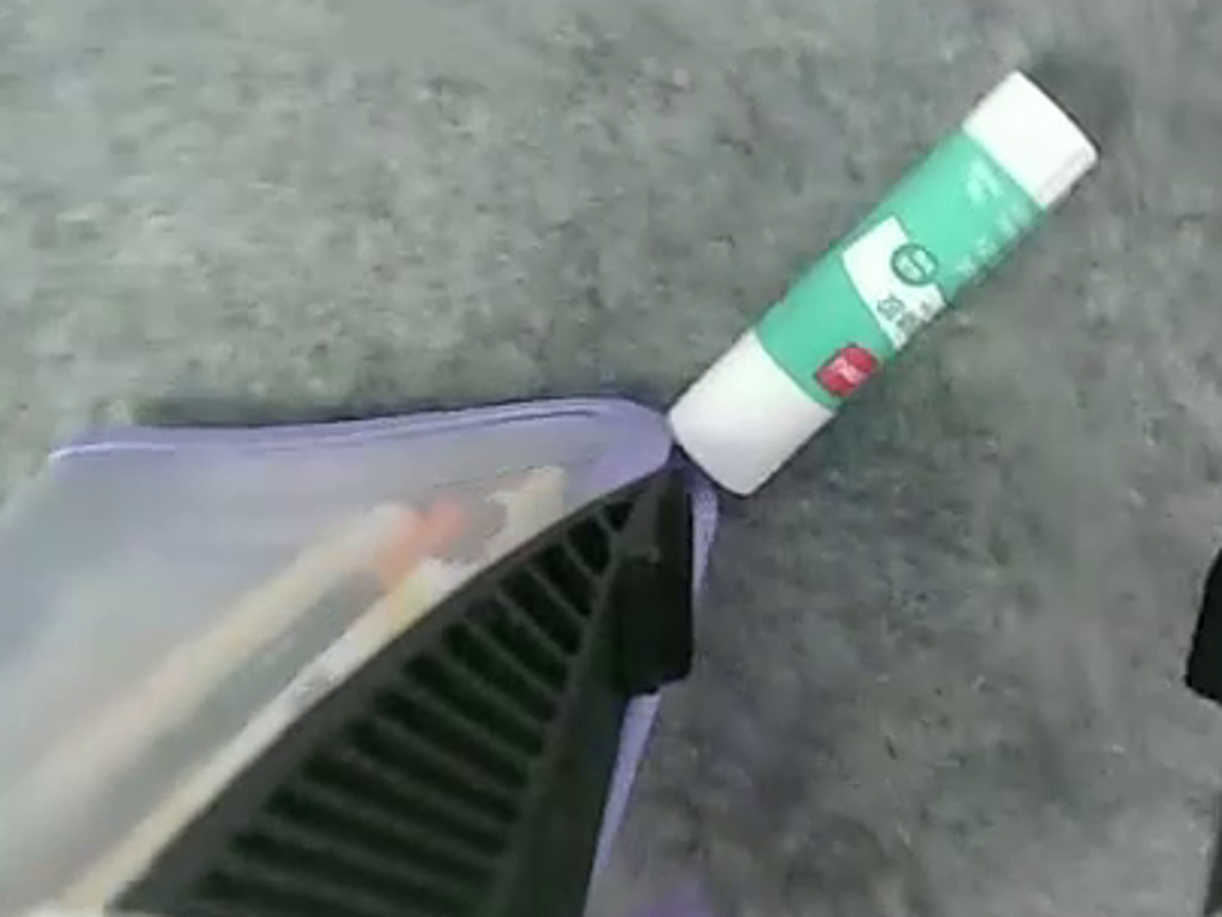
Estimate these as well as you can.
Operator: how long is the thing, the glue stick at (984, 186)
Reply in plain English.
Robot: From one end to the other, the glue stick at (984, 186) is roughly 3 inches.
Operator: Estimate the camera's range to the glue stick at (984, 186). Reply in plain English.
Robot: The glue stick at (984, 186) sits 9 inches from the camera.
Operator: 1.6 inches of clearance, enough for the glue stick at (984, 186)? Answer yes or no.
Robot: Yes
